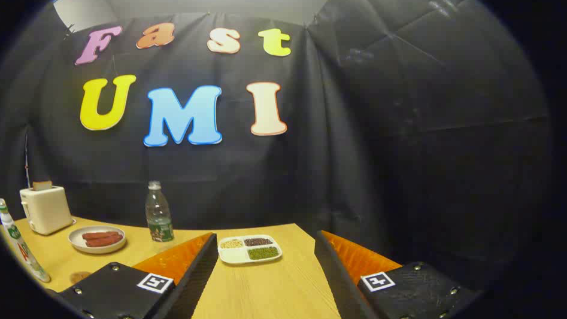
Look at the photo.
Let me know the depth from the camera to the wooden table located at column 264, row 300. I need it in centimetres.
~24.6 cm

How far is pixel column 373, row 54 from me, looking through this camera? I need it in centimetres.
~62.9 cm

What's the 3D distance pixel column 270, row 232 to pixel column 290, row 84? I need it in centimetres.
~85.4 cm

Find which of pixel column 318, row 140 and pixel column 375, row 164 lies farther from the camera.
pixel column 318, row 140

